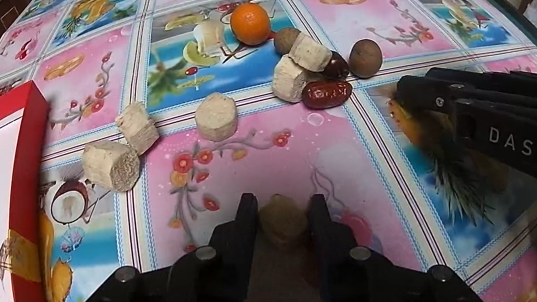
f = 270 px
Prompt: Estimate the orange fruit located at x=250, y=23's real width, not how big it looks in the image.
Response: 28 millimeters

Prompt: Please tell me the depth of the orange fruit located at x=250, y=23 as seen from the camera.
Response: 179 millimeters

